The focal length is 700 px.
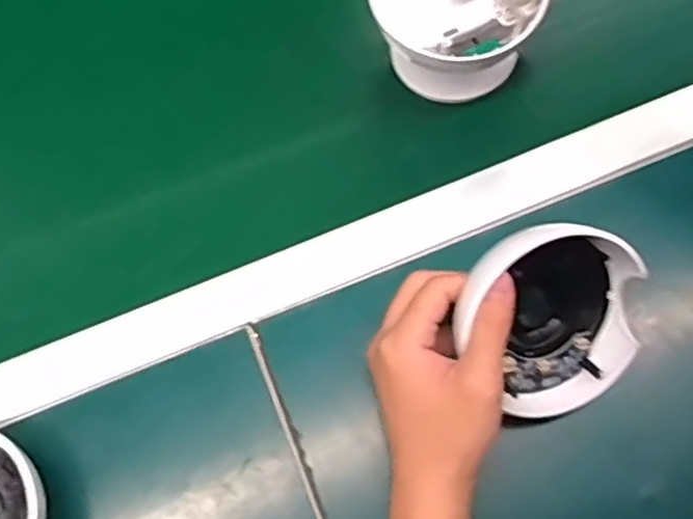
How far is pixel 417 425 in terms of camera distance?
378mm

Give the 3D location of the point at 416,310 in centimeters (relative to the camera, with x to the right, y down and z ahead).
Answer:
(4.0, 2.9, 39.8)

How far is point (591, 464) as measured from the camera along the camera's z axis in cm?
42.4

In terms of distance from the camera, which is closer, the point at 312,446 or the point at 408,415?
the point at 408,415

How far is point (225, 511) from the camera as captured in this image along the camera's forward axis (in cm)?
43.5

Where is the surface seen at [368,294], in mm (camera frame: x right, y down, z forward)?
(17, 26, 527)

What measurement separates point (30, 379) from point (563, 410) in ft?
1.094

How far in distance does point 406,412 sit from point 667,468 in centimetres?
17.2

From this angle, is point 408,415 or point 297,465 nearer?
point 408,415

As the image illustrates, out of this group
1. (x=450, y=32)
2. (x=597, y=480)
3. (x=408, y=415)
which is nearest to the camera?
(x=408, y=415)

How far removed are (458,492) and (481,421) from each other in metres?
0.041

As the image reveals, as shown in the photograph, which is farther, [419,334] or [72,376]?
[72,376]

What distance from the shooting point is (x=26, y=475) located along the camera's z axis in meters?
0.424

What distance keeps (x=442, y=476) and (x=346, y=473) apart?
9.6 cm

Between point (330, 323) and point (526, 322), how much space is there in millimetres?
158

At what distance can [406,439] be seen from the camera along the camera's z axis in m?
0.384

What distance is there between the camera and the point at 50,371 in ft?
1.502

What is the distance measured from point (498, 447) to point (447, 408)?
0.279 feet

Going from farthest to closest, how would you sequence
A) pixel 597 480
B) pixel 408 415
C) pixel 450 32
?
1. pixel 450 32
2. pixel 597 480
3. pixel 408 415

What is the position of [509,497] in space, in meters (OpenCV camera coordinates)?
(0.099, 0.144, 0.424)

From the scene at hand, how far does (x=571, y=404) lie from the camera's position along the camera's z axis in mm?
417

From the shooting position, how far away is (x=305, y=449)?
0.445 meters

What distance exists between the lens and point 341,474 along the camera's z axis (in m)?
0.448
